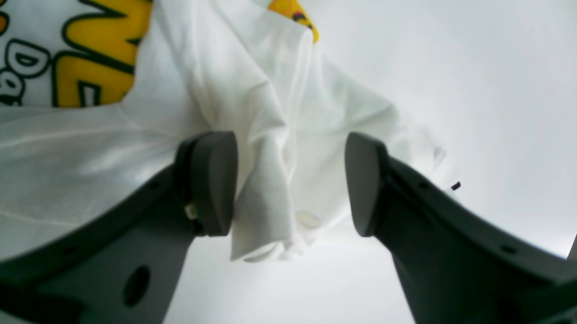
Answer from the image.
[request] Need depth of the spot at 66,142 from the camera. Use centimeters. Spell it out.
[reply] Thirteen centimetres
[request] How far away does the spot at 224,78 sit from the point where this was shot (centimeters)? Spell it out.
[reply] Fourteen centimetres
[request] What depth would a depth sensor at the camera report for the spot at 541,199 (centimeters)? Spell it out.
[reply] Twenty-nine centimetres
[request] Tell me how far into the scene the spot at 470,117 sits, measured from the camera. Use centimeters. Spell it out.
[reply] Twenty-four centimetres
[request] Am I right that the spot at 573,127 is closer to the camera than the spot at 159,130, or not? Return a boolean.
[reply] False
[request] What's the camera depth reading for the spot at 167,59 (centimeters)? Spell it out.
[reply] Thirteen centimetres
